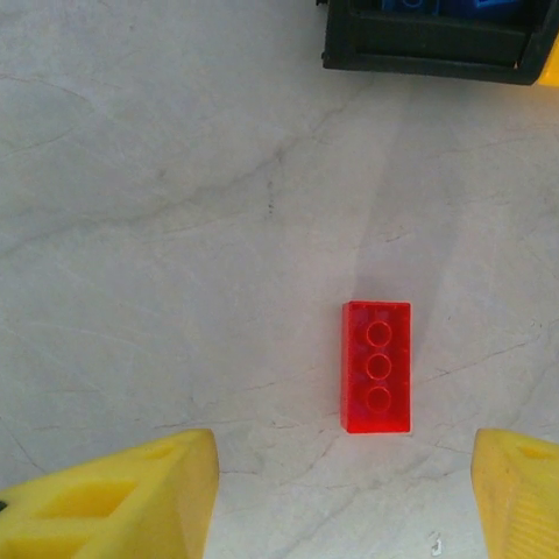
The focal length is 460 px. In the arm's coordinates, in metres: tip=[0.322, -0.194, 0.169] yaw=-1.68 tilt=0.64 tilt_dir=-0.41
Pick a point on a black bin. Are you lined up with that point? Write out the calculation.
Black bin: at (440, 41)
Where the gripper would land if lowered straight down: (282, 393)
Offset right in the image ≈ 0.075 m
Offset up in the image ≈ 0.178 m
Image right, in the arm's axes = (cos(yaw), sin(yaw)) = (cos(-1.68), sin(-1.68)) = (-0.109, -0.994)
Image up, in the arm's axes = (-sin(yaw), cos(yaw)) = (0.994, -0.109)
Move = offset right × image right + offset up × image up = 0.075 × (-0.109, -0.994) + 0.178 × (0.994, -0.109) = (0.169, -0.094) m
Target = tip + move = (0.322, -0.194) + (0.169, -0.094) = (0.491, -0.288) m
Distance to move = √(0.169² + (-0.094)²) = 0.193 m
Lined up (within 0.02 m)? 0.193 ≥ 0.02, so no
